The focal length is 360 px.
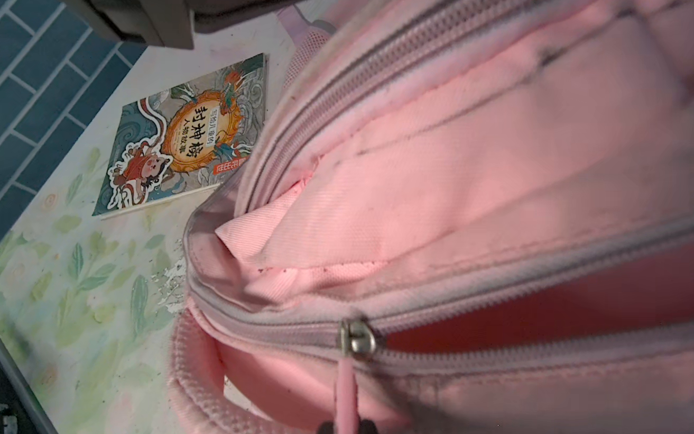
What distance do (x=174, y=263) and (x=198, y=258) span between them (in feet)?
0.906

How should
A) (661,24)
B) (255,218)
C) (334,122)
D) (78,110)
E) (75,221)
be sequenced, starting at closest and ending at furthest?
(661,24) < (334,122) < (255,218) < (75,221) < (78,110)

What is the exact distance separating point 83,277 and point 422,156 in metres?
0.485

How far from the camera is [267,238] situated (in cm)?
13.4

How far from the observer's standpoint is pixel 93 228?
45.5 cm

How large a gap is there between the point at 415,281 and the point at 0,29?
67.1 centimetres

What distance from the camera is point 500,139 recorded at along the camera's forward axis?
8.3cm

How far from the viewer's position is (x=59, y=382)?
1.236 ft

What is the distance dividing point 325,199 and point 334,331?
3.7cm

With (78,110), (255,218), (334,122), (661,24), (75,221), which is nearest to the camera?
(661,24)

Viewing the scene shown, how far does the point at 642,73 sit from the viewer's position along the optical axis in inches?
2.88

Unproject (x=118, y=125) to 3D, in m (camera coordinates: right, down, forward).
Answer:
(-0.329, -0.122, 0.516)

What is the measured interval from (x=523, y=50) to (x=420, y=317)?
2.50 inches

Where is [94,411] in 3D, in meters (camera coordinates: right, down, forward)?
(-0.255, 0.184, 0.348)

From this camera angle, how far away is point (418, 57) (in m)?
0.084

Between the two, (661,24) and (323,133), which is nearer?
(661,24)

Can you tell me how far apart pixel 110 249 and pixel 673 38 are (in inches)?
19.98

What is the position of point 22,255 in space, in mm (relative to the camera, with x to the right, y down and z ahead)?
(-445, 50, 481)

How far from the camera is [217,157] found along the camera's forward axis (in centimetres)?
42.6

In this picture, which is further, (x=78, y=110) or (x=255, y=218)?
(x=78, y=110)

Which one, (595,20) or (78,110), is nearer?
(595,20)

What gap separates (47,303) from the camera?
43.0cm

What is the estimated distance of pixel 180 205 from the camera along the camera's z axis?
1.383ft
